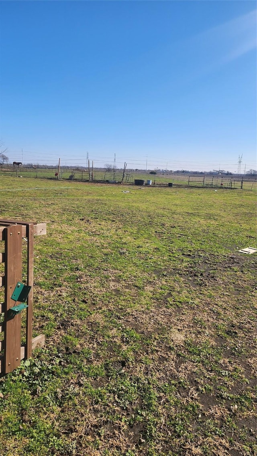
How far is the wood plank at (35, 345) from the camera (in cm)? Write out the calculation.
Opposite edges: (20, 353), (44, 338)
Actual size ≈ 30.9 cm
Size in pixels = √((44 − 20)² + (353 − 338)²) = 28 px
Focal length ≈ 250 px
Depth = focal length × actual size / size in pixels = 250 × 30.9 / 28 = 275.9 cm
